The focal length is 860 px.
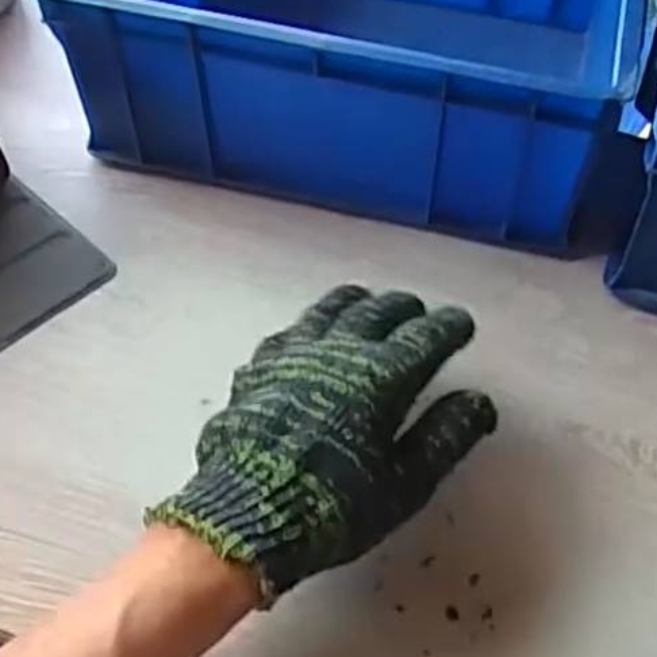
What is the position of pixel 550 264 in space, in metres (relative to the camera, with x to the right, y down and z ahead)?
(0.139, -0.040, 0.532)

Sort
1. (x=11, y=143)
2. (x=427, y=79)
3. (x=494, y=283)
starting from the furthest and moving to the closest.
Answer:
(x=11, y=143) → (x=494, y=283) → (x=427, y=79)

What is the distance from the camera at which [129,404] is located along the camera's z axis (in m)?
0.476

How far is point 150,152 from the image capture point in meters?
0.571

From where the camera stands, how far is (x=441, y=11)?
69.4 centimetres

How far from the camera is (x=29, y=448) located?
46.1cm

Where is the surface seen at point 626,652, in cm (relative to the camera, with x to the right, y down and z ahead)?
(14.0, 15.2, 39.4)

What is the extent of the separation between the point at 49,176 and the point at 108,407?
190 mm

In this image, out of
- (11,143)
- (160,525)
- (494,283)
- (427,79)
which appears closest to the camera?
(160,525)

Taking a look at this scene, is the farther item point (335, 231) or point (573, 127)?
point (335, 231)

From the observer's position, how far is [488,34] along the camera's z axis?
65.0cm

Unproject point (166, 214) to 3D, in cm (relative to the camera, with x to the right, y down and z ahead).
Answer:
(-10.3, -7.3, 56.0)

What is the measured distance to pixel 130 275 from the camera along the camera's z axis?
0.530 meters

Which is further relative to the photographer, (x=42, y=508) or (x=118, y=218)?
(x=118, y=218)

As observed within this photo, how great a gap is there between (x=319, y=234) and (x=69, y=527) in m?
0.233

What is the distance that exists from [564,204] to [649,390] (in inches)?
4.76

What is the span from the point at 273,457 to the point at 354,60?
229 millimetres

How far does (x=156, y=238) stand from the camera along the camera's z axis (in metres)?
0.548

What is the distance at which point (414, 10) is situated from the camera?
69.5 centimetres

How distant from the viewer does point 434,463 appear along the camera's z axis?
0.374 metres

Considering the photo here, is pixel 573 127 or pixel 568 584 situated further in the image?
pixel 573 127

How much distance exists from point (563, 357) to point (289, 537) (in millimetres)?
226

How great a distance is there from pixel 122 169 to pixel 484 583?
14.08 inches
